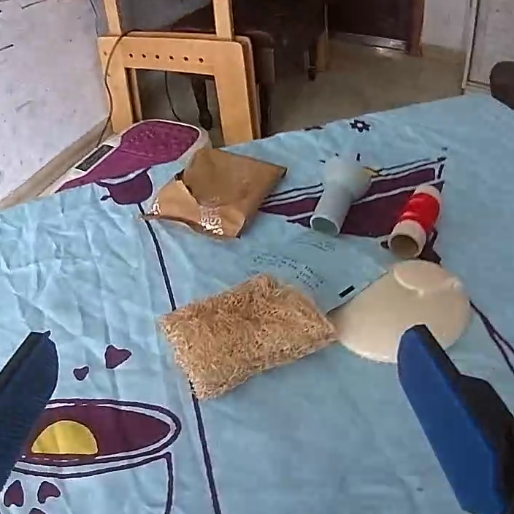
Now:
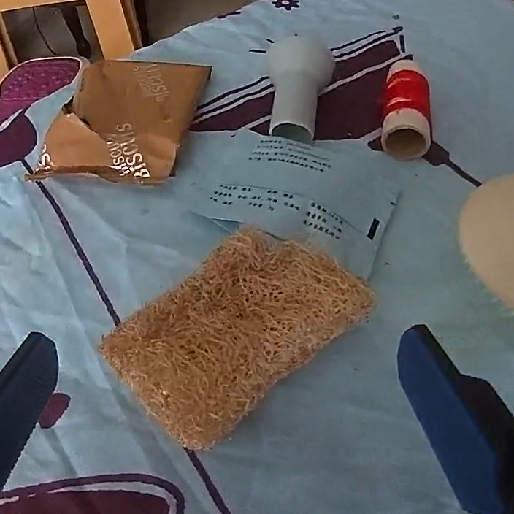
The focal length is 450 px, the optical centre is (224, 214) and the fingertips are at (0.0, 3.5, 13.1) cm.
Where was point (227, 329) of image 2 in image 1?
[236, 323]
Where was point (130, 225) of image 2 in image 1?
[201, 263]
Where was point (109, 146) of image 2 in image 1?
[201, 208]
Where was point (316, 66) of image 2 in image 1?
[352, 182]
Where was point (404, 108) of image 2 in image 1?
[409, 220]
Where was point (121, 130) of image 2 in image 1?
[211, 200]
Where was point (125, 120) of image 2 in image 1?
[215, 194]
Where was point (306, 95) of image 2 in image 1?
[340, 201]
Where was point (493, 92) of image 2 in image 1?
[504, 217]
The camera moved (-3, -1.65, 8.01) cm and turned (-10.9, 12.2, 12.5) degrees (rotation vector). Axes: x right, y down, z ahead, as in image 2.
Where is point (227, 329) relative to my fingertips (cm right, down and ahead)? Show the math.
Match in image 1: (236, 323)
Lens distortion: small
Corrected for the turn = (236, 323) rotated by (10.9, -12.2, -12.5) degrees = (155, 242)
Disparity in y = 242 − 329 = -87 px
Pixels from centre = 242 − 214 = 28 px
Depth = (focal length × move down − pixels from centre × move ahead) / disparity = (450 × (-1.65) − 28 × 8.01) / (-87) = (-742.5 − 224.28) / (-87) = -966.78 / (-87) = 11.1 cm
Right of the camera = (x − centre x) × depth / focal length = (227 − 224) × 11.1 / 450 = 0.1 cm
Down from the camera = (y − centre y) × depth / focal length = (329 − 214) × 11.1 / 450 = 2.8 cm
From the fingertips = (right, down, depth) − fingertips = (0.1, 2.8, 11.1) − (0.0, 3.5, 13.1) = (0.1, -0.7, -2.0) cm
Between the fingers? maybe
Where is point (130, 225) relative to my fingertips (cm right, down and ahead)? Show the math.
Match in image 1: (201, 263)
Lens distortion: small
Corrected for the turn = (201, 263) rotated by (10.9, -12.2, -12.5) degrees = (105, 192)
Disparity in y = 192 − 225 = -33 px
Pixels from centre = 192 − 214 = -22 px
Depth = (focal length × move down − pixels from centre × move ahead) / disparity = (450 × (-1.65) − (-22) × 8.01) / (-33) = (-742.5 − (-176.22)) / (-33) = -566.28 / (-33) = 17.2 cm
Right of the camera = (x − centre x) × depth / focal length = (130 − 224) × 17.2 / 450 = -3.6 cm
Down from the camera = (y − centre y) × depth / focal length = (225 − 214) × 17.2 / 450 = 0.4 cm
From the fingertips = (right, down, depth) − fingertips = (-3.6, 0.4, 17.2) − (0.0, 3.5, 13.1) = (-3.6, -3.1, 4.1) cm
Between the fingers? no
